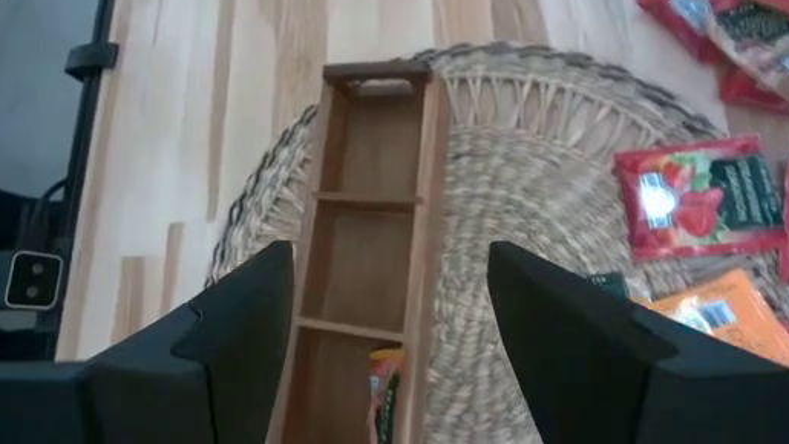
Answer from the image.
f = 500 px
> Along the hand's own axes, what displacement gets it to the orange sachet at <720, 306>, in centimetres? Number only. Count right and down and forward as positive.
(+19.2, +10.5, +12.6)
> Along the gripper's pointing direction, would the dark label at <737, 175> lie beyond a 10 centimetres advance? Return a boolean.
True
> Is the dark label at <737, 175> sitting left or right of the fingertips?
right
> Test item: indicate whether the red sachet at <697, 186> is located left or right of the gripper.
right
> Along the viewing direction, how far away is the red sachet at <697, 186>, in centimetres? Number only.
28.9
